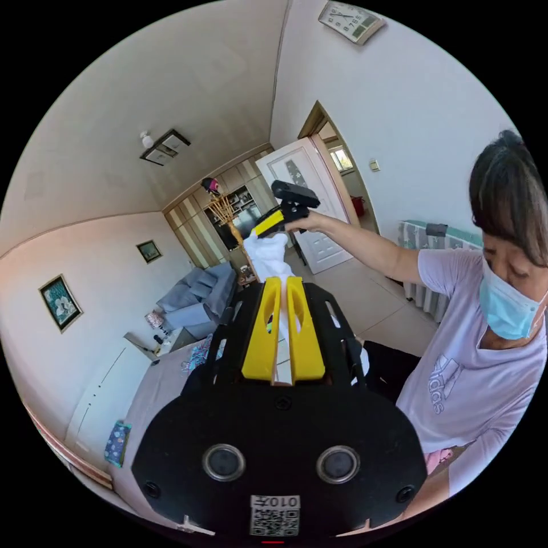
how far apart pixel (178, 161) and pixel (252, 367)
(in centimetres)
about 333 cm
Work out how far pixel (210, 311) is from pixel (352, 265). (in centimetres)
about 259 cm
what's the gap in depth from pixel (252, 367) to pixel (173, 386)
(in centimetres)
about 112 cm
